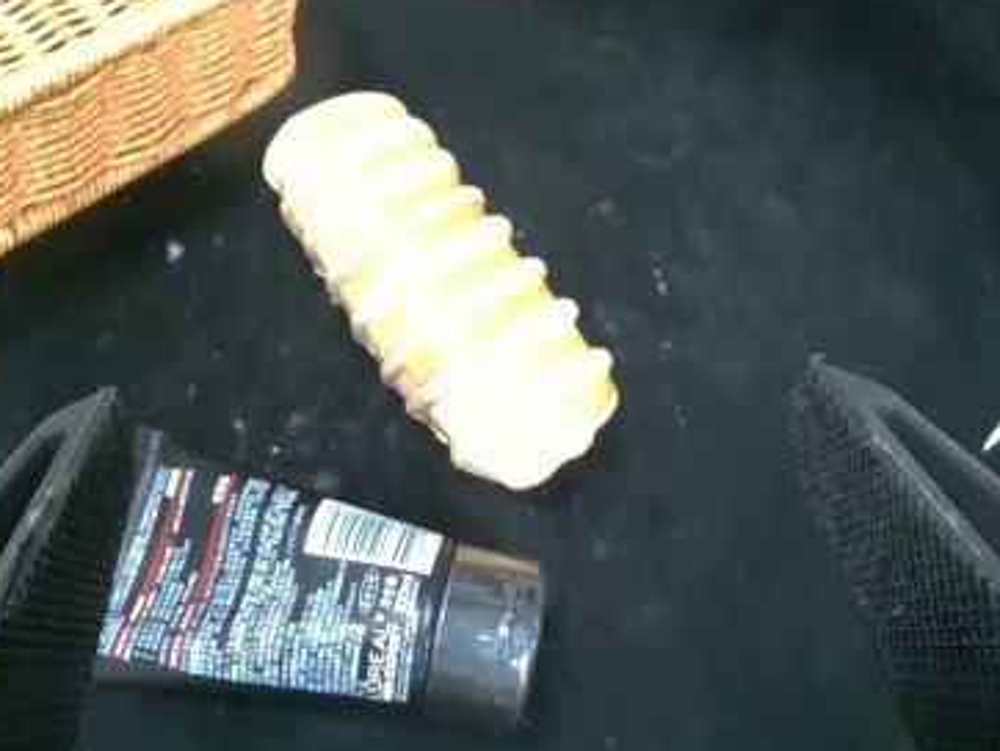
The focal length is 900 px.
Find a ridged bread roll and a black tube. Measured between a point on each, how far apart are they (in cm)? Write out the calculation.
Ridged bread roll: pixel (443, 288), depth ≈ 27.8 cm
Black tube: pixel (310, 619), depth ≈ 23.7 cm
Gap in the image plane ≈ 10.2 cm
Depth gap = 27.8 - 23.7 = 4.1 cm
Straight-line distance = √(gap in the image plane² + depth gap²) = √(10.2² + 4.1²) = 11.0 cm
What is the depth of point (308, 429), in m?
0.29
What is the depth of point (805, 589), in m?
0.30
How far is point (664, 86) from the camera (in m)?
0.37
